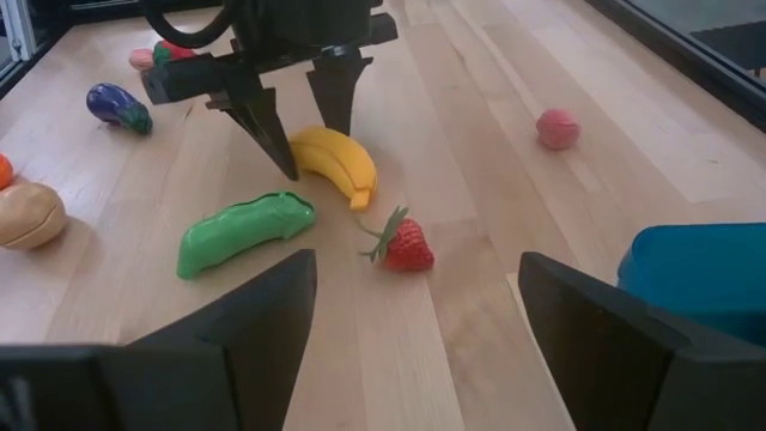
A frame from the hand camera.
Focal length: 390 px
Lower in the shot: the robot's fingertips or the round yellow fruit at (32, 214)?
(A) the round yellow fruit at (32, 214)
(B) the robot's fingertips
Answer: B
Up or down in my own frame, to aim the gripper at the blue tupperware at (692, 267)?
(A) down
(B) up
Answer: A
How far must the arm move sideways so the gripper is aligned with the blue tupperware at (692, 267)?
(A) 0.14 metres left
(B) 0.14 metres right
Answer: B
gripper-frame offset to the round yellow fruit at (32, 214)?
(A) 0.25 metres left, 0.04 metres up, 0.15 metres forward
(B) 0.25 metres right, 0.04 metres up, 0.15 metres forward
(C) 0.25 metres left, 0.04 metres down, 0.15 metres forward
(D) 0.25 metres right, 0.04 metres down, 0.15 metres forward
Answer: C
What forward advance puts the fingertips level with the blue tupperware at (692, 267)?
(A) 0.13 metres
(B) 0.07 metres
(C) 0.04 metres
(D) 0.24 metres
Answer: B
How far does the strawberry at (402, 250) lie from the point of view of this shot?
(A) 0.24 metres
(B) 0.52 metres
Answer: A
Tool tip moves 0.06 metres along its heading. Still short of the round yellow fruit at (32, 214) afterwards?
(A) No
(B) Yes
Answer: B
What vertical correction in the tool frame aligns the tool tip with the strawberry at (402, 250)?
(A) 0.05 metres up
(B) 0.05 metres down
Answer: B
